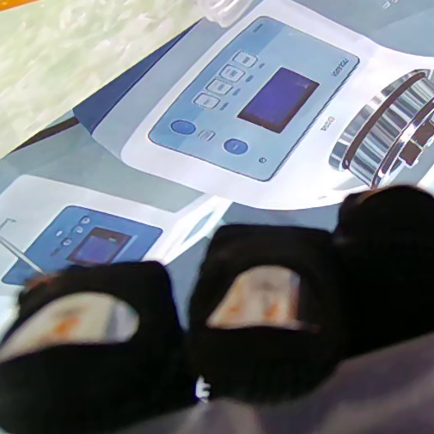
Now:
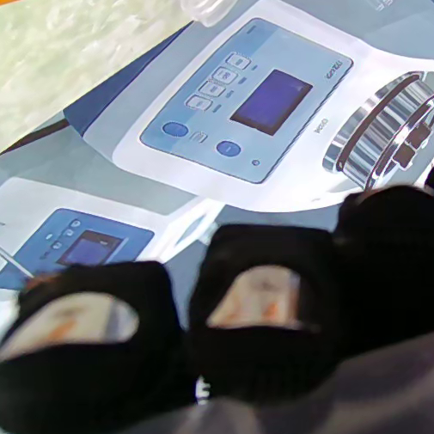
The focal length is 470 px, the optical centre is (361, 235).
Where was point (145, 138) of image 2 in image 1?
[153, 136]
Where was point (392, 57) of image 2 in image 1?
[398, 54]
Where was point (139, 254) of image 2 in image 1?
[147, 252]
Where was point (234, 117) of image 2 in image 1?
[241, 115]
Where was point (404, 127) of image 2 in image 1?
[410, 125]
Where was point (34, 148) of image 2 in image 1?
[45, 145]
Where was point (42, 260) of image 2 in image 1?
[52, 257]
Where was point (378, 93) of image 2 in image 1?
[384, 91]
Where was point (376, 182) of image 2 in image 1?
[382, 180]
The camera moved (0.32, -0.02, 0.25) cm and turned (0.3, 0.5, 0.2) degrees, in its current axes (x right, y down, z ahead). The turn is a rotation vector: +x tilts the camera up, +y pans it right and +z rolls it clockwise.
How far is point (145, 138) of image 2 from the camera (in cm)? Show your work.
Match in image 1: (153, 136)
Lens distortion: small
With the camera's turn undone = (153, 136) rotated by (-0.3, -0.5, -0.2) degrees = (148, 139)
Shift in x = 148 - 145 = 3 px, too small to triangulate
Estimated depth ≈ 59.3 cm
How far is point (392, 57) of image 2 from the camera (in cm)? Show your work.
Match in image 1: (398, 54)
Lens distortion: small
With the camera's turn undone = (398, 54) rotated by (-0.3, -0.5, -0.2) degrees = (393, 57)
Shift in x = 393 - 392 = 1 px, too small to triangulate
Estimated depth ≈ 89.2 cm
